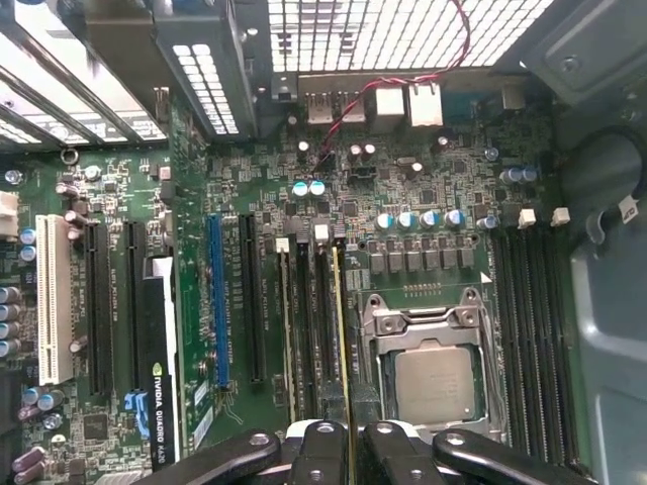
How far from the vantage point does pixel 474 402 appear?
0.222m

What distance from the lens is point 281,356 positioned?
0.721 ft

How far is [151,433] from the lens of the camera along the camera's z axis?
0.484 ft

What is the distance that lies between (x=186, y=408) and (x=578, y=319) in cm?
21.9

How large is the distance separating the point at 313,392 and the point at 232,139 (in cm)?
14.6

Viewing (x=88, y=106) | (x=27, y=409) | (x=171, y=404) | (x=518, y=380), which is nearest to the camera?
(x=171, y=404)

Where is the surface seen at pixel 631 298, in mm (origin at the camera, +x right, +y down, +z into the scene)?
(157, 25, 201)

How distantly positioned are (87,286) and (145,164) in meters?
0.073

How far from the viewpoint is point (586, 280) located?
0.756 ft

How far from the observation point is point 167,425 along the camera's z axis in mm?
147

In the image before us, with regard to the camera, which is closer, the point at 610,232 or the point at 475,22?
the point at 475,22

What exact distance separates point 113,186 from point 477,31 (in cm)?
19.7

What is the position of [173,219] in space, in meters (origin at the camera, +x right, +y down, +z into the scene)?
(-0.056, -0.011, 0.152)

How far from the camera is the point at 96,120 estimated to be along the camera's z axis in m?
0.190

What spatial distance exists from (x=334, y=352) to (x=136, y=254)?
0.389 feet

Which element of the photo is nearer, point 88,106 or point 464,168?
point 88,106

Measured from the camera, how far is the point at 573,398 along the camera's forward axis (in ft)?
0.749

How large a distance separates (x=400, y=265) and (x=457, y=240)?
3.8cm

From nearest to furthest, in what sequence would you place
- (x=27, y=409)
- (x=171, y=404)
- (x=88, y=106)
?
(x=171, y=404) → (x=88, y=106) → (x=27, y=409)

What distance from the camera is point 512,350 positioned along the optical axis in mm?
226

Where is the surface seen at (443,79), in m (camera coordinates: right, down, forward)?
(0.063, -0.088, 0.208)

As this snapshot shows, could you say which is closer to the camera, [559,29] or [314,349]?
[559,29]

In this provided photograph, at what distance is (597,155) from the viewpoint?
0.209m
